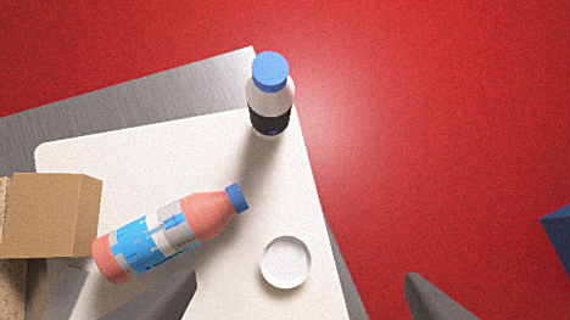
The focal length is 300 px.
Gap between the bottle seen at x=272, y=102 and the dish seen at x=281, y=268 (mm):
109
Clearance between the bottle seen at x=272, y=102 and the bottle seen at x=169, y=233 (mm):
62
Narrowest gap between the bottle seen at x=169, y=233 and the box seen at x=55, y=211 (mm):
15
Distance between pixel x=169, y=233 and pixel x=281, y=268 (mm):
118
